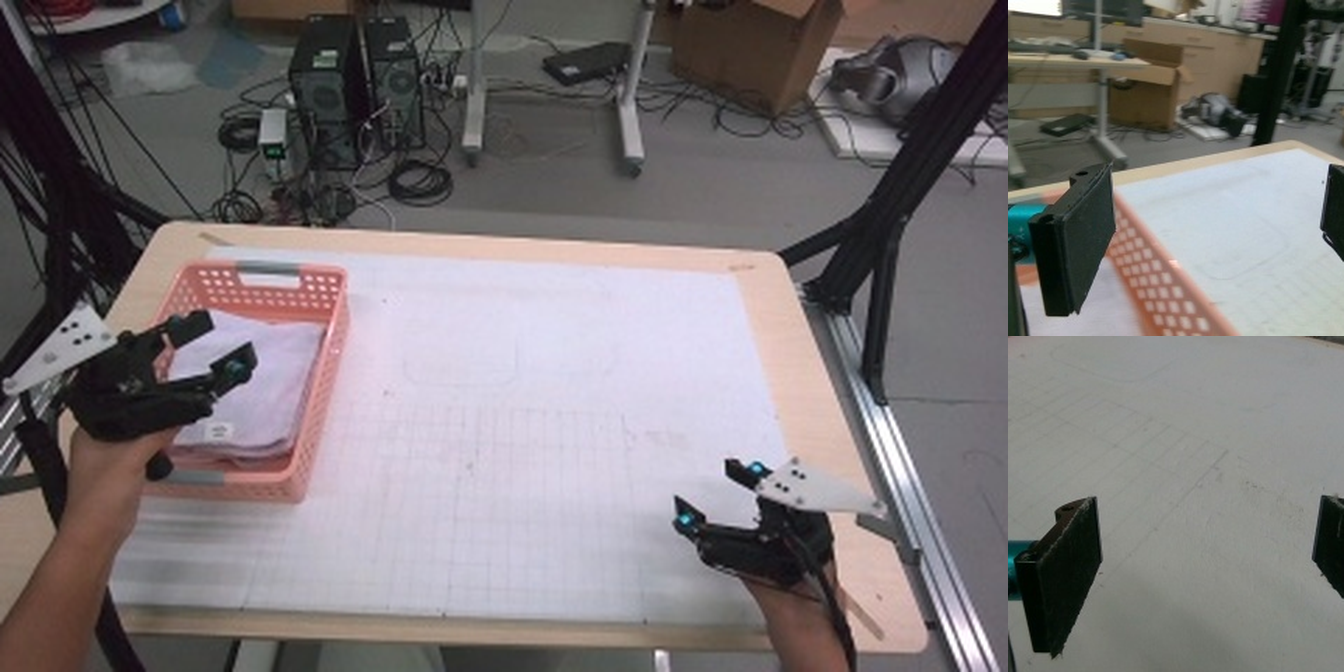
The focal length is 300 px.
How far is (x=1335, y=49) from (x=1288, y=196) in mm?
3731

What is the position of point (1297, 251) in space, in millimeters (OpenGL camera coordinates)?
(157, -108, -387)

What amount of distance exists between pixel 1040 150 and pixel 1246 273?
1.87 metres

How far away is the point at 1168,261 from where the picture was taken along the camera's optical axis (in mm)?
227

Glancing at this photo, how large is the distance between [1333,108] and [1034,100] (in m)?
3.58

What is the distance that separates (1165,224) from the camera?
40.5cm

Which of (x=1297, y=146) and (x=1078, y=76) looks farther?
(x=1078, y=76)

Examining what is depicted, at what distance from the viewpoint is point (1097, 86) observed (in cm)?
203.2

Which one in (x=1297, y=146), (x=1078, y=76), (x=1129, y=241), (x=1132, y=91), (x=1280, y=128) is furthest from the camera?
(x=1280, y=128)

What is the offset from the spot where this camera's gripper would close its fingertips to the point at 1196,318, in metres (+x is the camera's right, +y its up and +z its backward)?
(-0.001, -0.096, -0.093)

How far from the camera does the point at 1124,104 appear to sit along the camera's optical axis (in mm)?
2437

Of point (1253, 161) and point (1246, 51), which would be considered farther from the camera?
point (1246, 51)

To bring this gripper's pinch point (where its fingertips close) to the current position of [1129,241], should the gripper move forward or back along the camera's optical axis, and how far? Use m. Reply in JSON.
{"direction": "forward", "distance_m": 0.167}

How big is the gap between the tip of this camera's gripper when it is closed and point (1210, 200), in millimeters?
368

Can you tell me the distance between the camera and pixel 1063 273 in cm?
6.8

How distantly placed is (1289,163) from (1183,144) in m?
1.67

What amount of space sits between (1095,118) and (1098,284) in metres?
2.22

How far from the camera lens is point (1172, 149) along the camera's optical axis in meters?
2.20

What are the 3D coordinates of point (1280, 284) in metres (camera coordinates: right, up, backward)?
(0.116, -0.130, -0.332)

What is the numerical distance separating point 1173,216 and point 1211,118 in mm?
2281

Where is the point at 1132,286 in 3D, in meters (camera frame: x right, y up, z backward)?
(-0.041, -0.110, -0.285)

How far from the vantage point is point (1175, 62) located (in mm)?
2502

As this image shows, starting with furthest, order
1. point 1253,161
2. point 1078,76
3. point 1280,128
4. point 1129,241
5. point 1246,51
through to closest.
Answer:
point 1246,51 → point 1280,128 → point 1078,76 → point 1253,161 → point 1129,241

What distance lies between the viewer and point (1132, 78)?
2.27 meters

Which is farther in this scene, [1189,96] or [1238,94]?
[1238,94]

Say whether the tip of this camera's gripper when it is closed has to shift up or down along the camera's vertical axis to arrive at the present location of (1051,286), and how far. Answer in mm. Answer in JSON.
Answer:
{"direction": "down", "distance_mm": 20}

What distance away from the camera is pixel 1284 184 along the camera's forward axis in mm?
559
